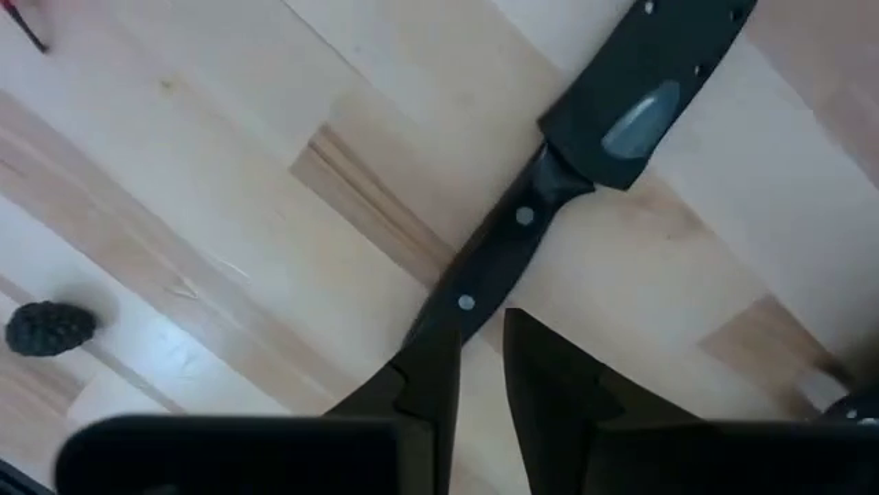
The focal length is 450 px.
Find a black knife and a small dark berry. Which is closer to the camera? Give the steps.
Black knife: at (550, 205), depth ≈ 14.6 cm
Small dark berry: at (51, 329), depth ≈ 18.0 cm
Depths: 14.6 < 18.0
Closer to the camera: black knife
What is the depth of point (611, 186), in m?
0.14
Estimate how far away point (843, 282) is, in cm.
15.7
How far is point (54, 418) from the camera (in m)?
0.22
